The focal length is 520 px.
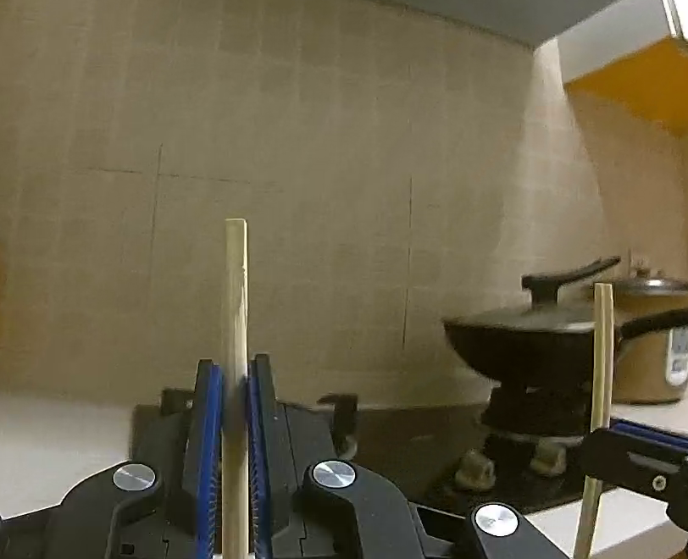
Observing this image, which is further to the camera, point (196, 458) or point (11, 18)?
point (11, 18)

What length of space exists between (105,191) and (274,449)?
0.757 meters

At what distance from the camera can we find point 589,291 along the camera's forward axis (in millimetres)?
972

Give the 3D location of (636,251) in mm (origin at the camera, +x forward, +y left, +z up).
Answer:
(1171, -751, 56)

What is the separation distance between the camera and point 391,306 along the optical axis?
91.1 centimetres

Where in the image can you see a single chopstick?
(235, 329)

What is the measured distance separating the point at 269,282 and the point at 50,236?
35.6 cm

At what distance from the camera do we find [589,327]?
23.10 inches

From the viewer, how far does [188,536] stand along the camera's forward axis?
6.9 cm

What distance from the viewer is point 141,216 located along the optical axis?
757 millimetres

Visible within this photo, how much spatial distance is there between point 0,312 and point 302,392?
504 millimetres

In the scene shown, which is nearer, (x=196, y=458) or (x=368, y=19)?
(x=196, y=458)

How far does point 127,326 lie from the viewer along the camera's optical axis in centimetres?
74.7

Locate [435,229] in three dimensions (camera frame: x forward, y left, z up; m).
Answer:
(0.946, -0.169, 0.088)

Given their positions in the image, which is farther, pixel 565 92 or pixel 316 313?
pixel 565 92

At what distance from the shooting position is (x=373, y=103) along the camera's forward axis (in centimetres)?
90.7

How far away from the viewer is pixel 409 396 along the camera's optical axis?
921 mm

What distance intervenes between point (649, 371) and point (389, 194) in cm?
60.3
